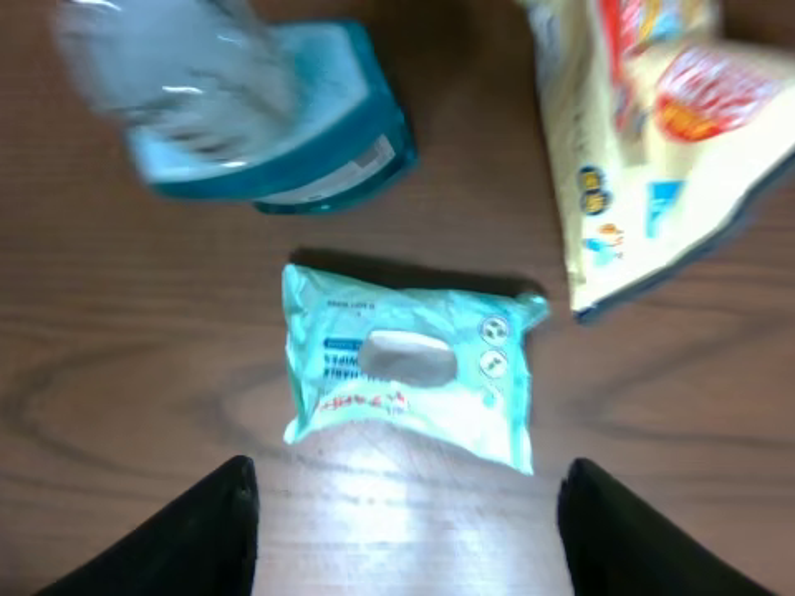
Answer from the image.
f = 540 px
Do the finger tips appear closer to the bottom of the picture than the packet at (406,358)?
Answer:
yes
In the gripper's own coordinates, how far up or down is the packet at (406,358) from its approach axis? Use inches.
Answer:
down 2.2 inches
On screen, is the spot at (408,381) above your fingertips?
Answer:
yes
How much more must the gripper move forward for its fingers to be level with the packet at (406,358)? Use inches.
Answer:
5.2 inches
